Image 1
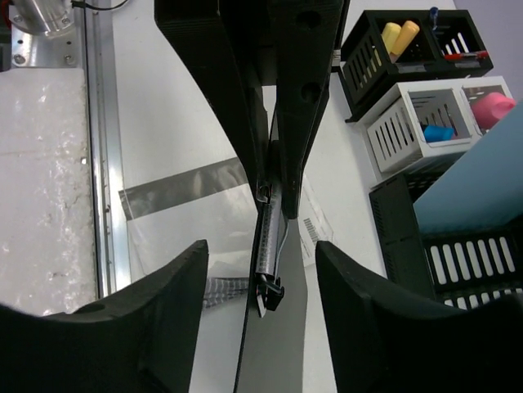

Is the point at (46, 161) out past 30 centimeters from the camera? Yes
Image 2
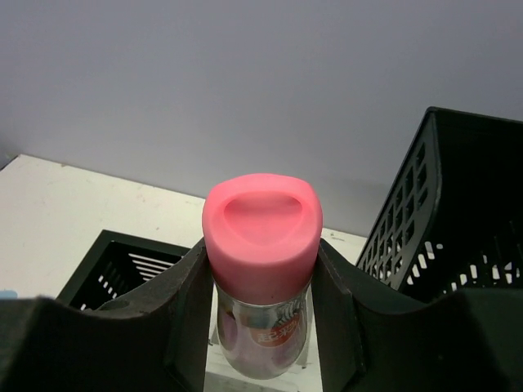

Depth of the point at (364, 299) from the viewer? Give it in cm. 7.8 centimeters
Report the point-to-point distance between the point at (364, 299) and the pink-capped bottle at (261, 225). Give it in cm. 4.4 centimeters
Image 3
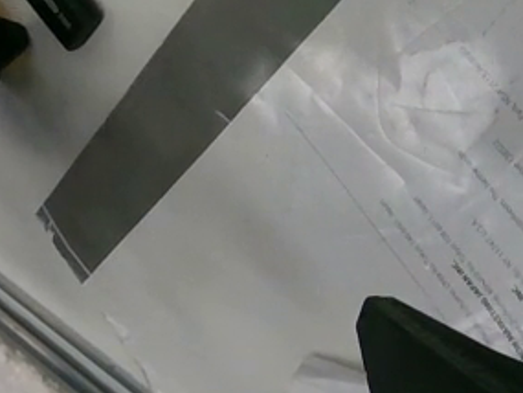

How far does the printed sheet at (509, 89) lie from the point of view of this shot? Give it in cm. 22.3 centimeters
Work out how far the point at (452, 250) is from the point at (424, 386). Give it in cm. 12.9 centimeters
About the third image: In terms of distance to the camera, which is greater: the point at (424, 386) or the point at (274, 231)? The point at (274, 231)
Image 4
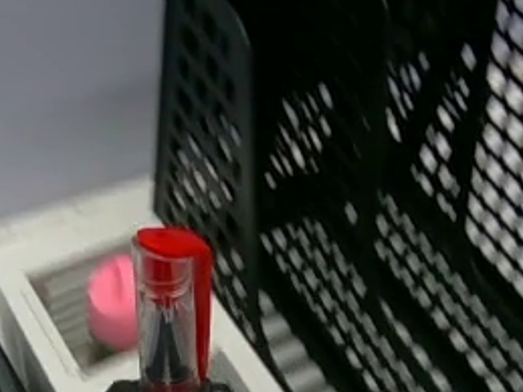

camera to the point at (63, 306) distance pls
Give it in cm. 45.4 centimeters
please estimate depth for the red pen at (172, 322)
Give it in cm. 12.4 centimeters
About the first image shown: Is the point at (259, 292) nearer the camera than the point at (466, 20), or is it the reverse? The point at (259, 292)
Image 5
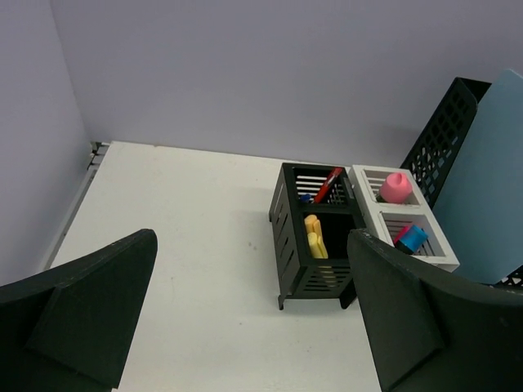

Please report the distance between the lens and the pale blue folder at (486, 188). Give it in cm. 41.4 centimeters
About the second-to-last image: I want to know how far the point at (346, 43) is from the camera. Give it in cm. 46.0 centimeters
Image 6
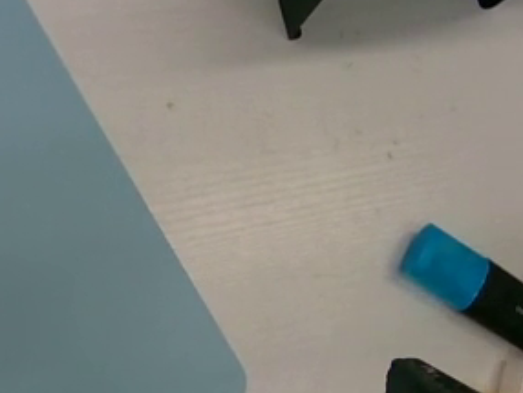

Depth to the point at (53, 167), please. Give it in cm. 28.9 centimeters
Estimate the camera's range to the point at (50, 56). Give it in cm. 29.8 centimeters
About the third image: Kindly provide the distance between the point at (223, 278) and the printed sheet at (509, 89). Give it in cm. 13.1 centimeters
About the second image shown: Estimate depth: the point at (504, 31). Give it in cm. 24.7 centimeters
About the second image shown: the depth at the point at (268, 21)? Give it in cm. 29.0 centimeters
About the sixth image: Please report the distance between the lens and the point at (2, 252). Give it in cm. 27.6 centimeters
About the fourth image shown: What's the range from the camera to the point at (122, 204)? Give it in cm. 65.5 centimeters
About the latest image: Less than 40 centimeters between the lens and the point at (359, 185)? Yes
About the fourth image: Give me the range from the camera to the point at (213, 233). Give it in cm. 48.1 centimeters
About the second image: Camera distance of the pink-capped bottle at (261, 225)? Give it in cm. 11.1 centimeters
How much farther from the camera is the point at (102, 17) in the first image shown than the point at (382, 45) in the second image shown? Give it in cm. 21.4 centimeters
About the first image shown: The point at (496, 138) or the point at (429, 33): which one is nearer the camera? The point at (496, 138)
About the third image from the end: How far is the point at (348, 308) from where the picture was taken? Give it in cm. 60.8 centimeters
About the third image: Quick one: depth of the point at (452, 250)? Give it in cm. 24.3 centimeters
